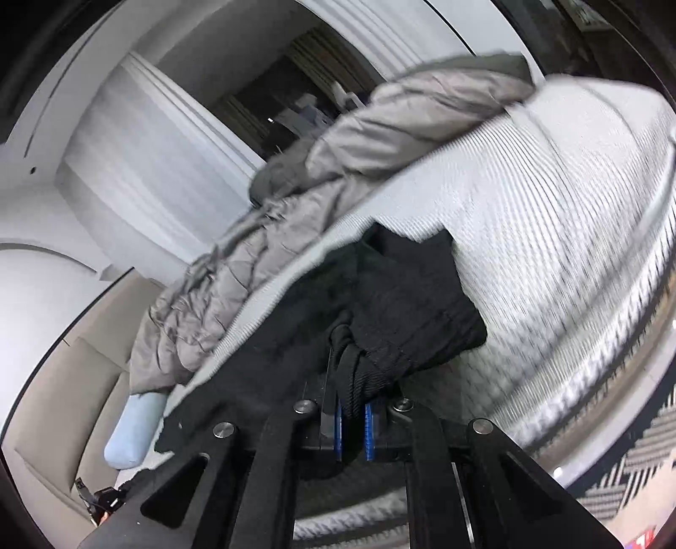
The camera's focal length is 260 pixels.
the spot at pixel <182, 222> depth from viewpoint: 1.86 meters
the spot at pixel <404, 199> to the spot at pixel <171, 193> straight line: 2.06 meters
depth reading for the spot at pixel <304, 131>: 3.77 meters
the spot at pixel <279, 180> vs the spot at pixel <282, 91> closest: the spot at pixel <279, 180>
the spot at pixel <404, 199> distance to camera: 0.49 meters
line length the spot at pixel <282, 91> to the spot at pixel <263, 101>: 0.43 meters
